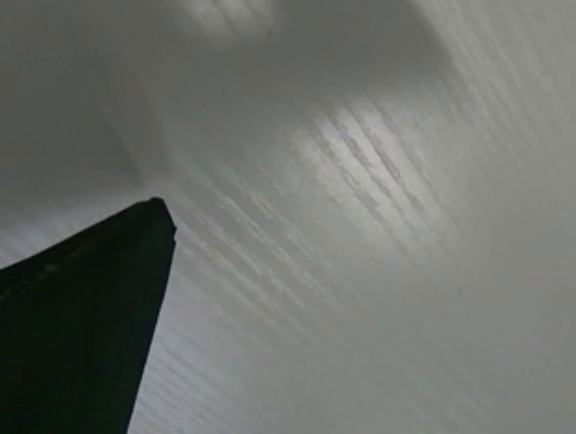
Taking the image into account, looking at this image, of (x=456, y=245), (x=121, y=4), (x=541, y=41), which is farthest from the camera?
(x=456, y=245)

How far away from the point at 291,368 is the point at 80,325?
9.1 centimetres

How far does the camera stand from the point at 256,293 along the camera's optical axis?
0.615 feet

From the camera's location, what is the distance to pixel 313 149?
6.79 inches

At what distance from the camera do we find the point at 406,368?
212 mm

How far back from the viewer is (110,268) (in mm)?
130

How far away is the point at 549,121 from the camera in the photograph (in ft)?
0.607

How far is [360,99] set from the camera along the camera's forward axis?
169mm

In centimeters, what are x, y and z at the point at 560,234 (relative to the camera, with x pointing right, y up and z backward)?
(7.9, -0.6, -20.4)

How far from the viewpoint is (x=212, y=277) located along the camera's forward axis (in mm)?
182

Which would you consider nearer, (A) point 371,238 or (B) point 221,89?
(B) point 221,89

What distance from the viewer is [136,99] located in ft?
0.515

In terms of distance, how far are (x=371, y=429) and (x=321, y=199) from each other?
0.079 meters

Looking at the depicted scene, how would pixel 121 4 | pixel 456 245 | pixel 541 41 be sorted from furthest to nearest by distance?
pixel 456 245 → pixel 541 41 → pixel 121 4

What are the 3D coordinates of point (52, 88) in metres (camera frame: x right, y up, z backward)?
(-0.046, 0.026, -0.152)

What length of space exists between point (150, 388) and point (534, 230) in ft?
0.359

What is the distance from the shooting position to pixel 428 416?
0.224m

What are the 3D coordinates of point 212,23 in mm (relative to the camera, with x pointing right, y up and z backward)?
(-16, 41, -153)

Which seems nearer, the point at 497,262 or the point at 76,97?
the point at 76,97

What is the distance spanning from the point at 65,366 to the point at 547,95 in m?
0.130

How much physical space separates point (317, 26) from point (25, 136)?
64 millimetres

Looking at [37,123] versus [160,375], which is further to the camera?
[160,375]
